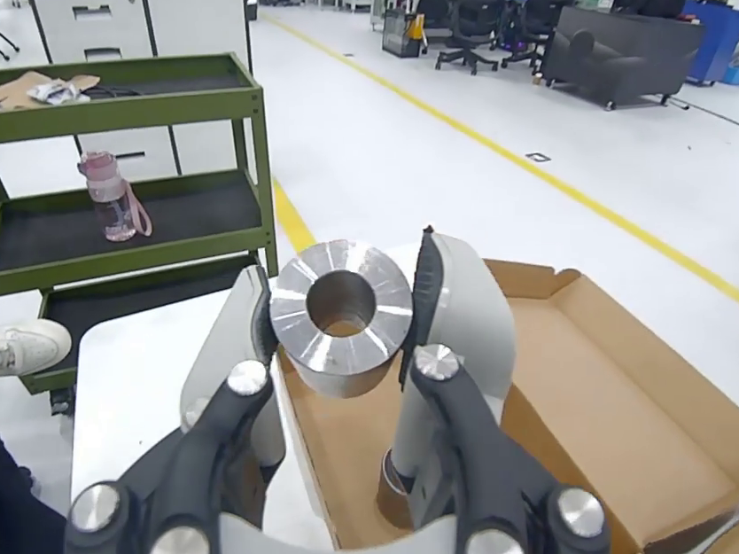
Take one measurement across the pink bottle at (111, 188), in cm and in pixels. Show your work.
Actual size ≈ 20.8 cm
Edge pixels: (97, 152), (130, 237)
Apparent size = √((130 − 97)² + (237 − 152)²) = 91 px
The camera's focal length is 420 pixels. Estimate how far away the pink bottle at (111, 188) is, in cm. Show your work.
Depth = focal length × actual size / apparent size = 420 × 20.8 / 91 = 96.0 cm
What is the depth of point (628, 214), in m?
1.93
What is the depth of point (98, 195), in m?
0.93
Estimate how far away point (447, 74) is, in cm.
360.3
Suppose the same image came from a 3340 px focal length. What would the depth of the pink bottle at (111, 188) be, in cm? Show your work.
Depth = focal length × actual size / apparent size = 3340 × 20.8 / 91 = 763.4 cm
